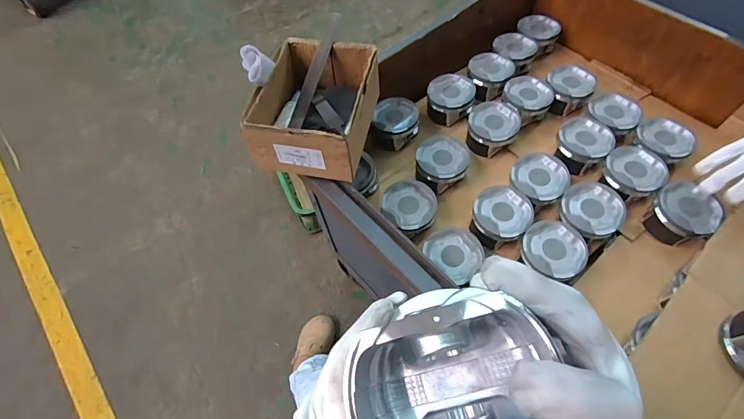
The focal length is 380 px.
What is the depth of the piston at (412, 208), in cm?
64.9
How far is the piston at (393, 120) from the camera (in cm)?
74.9
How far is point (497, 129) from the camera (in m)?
0.697
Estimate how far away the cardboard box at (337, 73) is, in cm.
56.3
